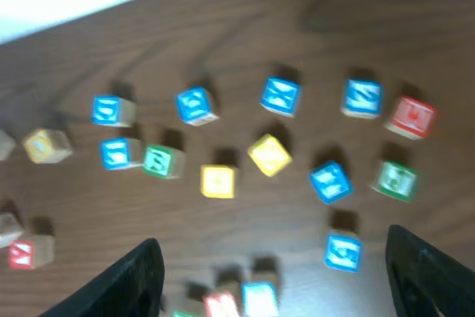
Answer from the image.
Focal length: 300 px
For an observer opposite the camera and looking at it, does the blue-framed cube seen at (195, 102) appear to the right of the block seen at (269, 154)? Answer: yes
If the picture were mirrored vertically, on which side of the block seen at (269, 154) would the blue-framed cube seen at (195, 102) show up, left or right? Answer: left
